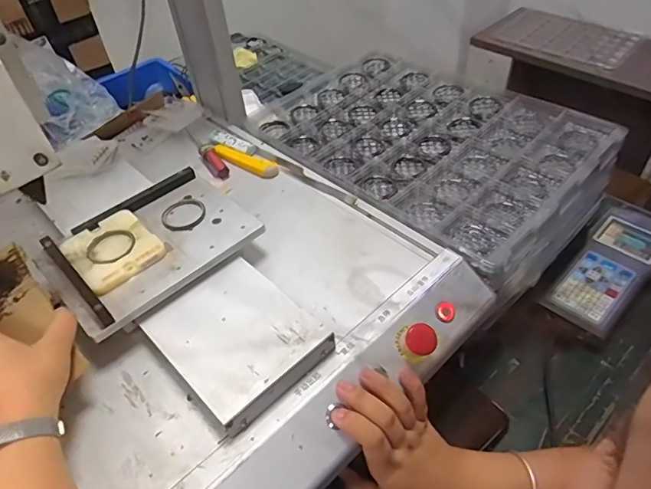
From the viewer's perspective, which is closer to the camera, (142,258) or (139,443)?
(139,443)

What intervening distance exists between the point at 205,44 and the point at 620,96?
111.3 cm

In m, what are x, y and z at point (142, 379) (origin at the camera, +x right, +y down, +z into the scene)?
(-0.165, 0.122, 0.438)

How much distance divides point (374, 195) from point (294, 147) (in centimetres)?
15.5

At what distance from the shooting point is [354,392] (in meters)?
0.41

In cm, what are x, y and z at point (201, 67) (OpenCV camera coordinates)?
(-18.5, -26.3, 72.0)

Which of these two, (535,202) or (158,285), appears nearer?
(158,285)

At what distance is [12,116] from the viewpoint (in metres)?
0.36

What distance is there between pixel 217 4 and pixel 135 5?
0.51m

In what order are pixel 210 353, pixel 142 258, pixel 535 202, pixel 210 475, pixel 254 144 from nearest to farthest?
pixel 210 475, pixel 210 353, pixel 142 258, pixel 535 202, pixel 254 144

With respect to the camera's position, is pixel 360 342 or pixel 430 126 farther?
pixel 430 126

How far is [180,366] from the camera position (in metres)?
0.42

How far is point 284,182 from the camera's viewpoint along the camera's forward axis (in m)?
0.63

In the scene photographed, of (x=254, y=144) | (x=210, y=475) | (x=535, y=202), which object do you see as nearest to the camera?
(x=210, y=475)

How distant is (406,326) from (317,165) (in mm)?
283

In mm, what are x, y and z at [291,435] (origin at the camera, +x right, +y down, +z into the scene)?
(-28, 156, 396)

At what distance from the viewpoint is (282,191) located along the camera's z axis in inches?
24.20

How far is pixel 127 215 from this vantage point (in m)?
0.53

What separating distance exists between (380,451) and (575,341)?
0.32 meters

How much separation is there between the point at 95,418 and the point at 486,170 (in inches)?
20.23

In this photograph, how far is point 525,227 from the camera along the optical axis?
0.54 m

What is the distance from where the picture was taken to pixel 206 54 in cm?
69.1

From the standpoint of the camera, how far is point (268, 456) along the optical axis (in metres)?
0.39
